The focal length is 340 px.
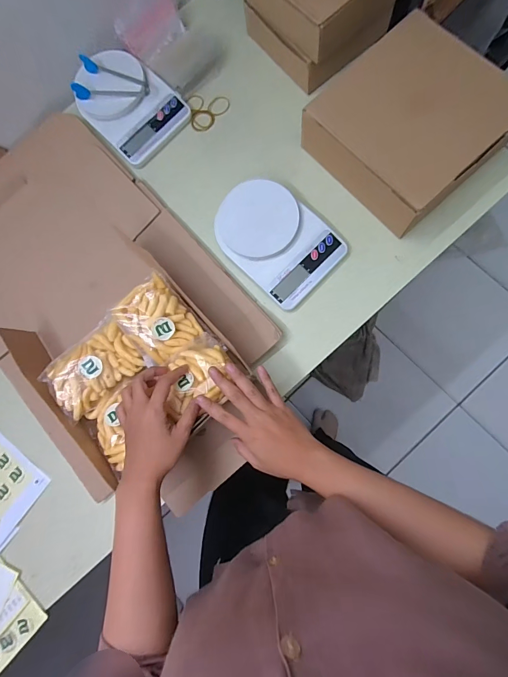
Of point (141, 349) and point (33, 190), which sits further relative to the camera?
point (33, 190)

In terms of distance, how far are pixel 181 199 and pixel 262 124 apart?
0.18m

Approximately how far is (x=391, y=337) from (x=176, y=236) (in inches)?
39.32

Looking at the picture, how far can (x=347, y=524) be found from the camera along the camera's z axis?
0.29m

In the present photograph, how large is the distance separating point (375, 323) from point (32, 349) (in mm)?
1089

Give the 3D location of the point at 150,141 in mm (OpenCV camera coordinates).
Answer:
(-166, -316, 551)

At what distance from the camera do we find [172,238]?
1.702ft

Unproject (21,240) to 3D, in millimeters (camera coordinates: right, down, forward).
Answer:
(-376, -159, 555)

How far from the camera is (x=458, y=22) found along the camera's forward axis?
1.03m

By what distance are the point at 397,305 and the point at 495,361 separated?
36.2 cm

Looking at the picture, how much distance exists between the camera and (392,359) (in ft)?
4.05

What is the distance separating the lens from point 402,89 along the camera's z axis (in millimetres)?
480

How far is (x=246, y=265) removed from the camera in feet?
1.63

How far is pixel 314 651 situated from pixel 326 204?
502mm

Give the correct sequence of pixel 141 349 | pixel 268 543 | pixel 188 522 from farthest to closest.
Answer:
pixel 188 522 > pixel 141 349 > pixel 268 543

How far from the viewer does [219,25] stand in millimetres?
566

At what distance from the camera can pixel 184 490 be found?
47.4 centimetres

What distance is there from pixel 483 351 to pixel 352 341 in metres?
0.43

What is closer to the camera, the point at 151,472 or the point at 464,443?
the point at 151,472

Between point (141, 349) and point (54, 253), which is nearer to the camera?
point (141, 349)

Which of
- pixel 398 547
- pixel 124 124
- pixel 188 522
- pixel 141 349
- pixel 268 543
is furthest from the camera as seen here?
pixel 188 522

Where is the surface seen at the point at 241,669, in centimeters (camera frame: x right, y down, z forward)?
(-0.7, 18.0, 18.7)

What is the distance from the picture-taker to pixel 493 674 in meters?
0.16
